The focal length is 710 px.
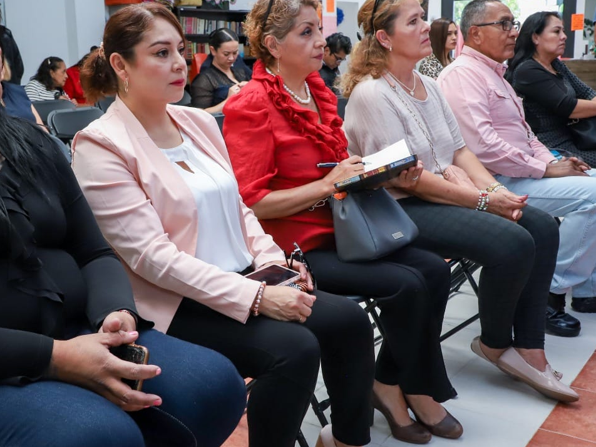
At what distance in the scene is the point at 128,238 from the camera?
1.52 m

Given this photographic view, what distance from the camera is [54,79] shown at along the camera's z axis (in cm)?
675

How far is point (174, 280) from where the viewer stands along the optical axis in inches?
59.7

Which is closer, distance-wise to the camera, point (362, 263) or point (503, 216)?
point (362, 263)

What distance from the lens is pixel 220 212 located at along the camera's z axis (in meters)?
1.71

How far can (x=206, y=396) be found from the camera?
1244 millimetres

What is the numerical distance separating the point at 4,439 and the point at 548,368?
1923mm

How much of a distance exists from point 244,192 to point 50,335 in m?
0.85

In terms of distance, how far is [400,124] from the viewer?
2.33 meters

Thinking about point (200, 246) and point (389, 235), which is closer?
point (200, 246)

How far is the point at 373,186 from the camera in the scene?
1.96 metres

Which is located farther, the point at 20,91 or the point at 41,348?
the point at 20,91

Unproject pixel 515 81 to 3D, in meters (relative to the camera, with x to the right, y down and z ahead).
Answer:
(1.00, -0.66, 3.42)

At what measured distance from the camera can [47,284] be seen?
1207 millimetres

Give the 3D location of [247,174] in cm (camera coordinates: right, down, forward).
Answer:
(-14, -14, 197)

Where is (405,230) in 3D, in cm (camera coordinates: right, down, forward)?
(30, 2, 203)

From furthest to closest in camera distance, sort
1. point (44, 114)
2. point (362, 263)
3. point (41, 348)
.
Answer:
point (44, 114), point (362, 263), point (41, 348)

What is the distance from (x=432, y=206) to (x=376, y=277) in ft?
1.78

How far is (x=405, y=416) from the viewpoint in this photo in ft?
7.14

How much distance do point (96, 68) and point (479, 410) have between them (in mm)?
1589

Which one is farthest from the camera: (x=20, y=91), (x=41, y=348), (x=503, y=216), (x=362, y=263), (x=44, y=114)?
(x=44, y=114)

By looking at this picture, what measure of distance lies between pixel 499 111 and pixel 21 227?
225cm

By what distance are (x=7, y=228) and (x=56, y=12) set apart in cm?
844
